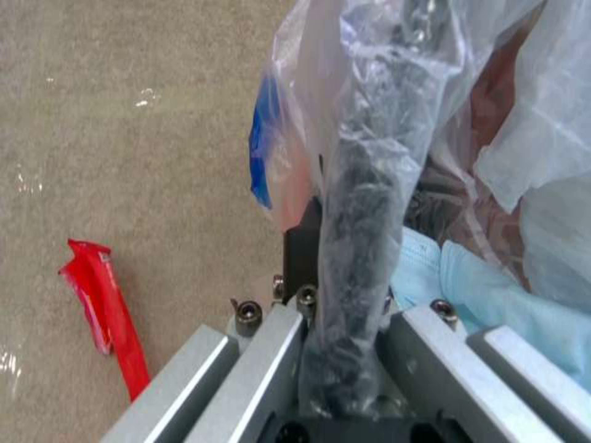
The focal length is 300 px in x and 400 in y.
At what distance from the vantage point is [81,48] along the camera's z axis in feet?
1.789

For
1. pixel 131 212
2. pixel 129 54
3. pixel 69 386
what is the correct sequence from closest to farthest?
pixel 69 386 → pixel 131 212 → pixel 129 54

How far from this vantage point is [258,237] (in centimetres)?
49.1

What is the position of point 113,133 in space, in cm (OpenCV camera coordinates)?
(-30.8, -11.4, 50.9)

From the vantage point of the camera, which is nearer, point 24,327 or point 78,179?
point 24,327

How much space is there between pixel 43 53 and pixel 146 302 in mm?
402

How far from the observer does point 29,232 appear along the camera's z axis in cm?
45.1

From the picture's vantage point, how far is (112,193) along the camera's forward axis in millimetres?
481

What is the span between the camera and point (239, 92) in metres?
0.559

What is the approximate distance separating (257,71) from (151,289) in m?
0.352

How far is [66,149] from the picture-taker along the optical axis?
0.492 metres

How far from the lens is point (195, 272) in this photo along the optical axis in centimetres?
46.5

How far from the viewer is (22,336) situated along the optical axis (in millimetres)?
415

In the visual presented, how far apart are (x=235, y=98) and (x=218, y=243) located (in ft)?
0.694

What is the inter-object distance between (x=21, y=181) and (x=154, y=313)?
0.271 metres

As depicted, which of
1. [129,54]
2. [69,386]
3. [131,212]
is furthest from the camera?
[129,54]

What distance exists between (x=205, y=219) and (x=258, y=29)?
32.1 centimetres

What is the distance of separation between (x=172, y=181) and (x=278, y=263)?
0.205 m

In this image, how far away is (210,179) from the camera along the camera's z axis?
0.507 meters

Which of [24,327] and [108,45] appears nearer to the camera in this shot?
[24,327]

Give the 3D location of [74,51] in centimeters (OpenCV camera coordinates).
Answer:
(-40.1, -23.4, 54.1)

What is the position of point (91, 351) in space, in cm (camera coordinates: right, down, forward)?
(-28.5, 13.6, 41.8)

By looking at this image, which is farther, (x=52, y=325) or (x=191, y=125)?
(x=191, y=125)
